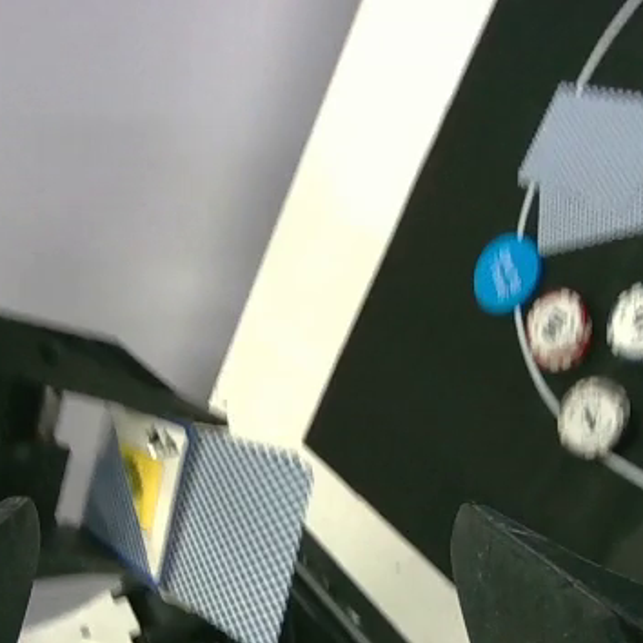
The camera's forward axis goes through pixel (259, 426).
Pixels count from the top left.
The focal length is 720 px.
Where does the blue button lie, in inches, relative to the point between the gripper's closed fingertips? Use camera axes x right, y down, z forward.
(6.7, -4.8, 12.9)

State the position of the card relative to the fingertips of the gripper as x, y, z values in inches, with the camera axes being x right, y down, z forward.
(8.5, -7.0, 11.1)

